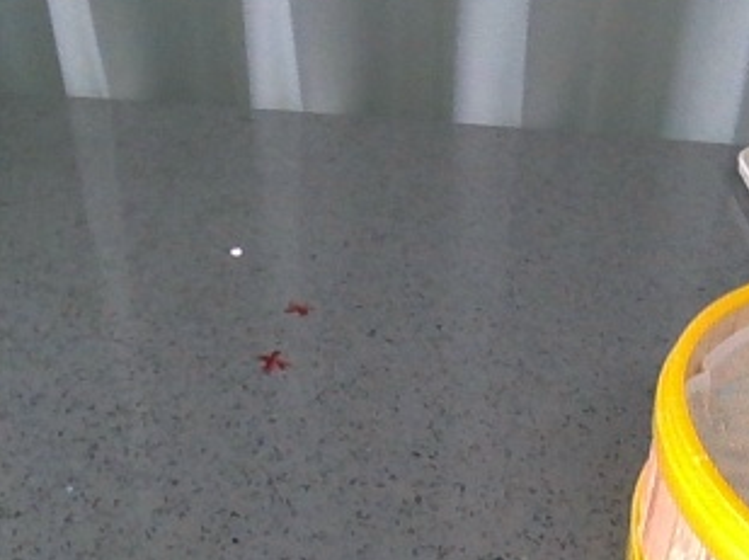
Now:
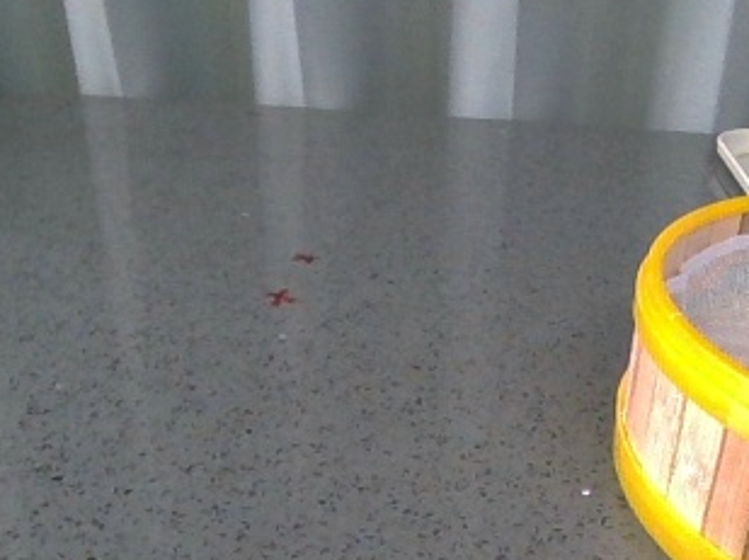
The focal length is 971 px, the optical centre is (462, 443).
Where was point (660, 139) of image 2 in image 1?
[677, 151]
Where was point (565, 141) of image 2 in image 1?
[577, 155]
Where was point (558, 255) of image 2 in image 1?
[569, 305]
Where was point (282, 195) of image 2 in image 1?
[277, 226]
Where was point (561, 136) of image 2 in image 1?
[572, 149]
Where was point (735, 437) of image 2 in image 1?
out of view
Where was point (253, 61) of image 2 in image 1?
[248, 64]
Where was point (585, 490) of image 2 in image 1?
out of view
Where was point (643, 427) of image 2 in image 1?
out of view
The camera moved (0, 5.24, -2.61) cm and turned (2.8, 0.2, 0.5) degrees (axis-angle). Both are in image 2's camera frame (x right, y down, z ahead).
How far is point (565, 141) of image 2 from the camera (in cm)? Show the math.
Match in image 1: (577, 155)
Lens distortion: small
Corrected for the turn = (577, 155) rotated by (-2.8, -0.2, -0.5) degrees = (570, 205)
Disparity in y = 205 - 141 = 64 px
Pixels from centre = 205 - 443 = -238 px
Depth = (focal length · move down - pixels from centre · move ahead) / disparity = (971 · 5.24 - (-238) · (-2.61)) / 64 = (5088.04 - 621.18) / 64 = 4466.86 / 64 = 69.8 cm
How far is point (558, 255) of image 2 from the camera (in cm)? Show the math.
Match in image 1: (569, 305)
Lens distortion: small
Corrected for the turn = (569, 305) rotated by (-2.8, -0.2, -0.5) degrees = (564, 352)
Disparity in y = 352 - 255 = 97 px
Pixels from centre = 352 - 443 = -91 px
Depth = (focal length · move down - pixels from centre · move ahead) / disparity = (971 · 5.24 - (-91) · (-2.61)) / 97 = (5088.04 - 237.51) / 97 = 4850.53 / 97 = 50.0 cm
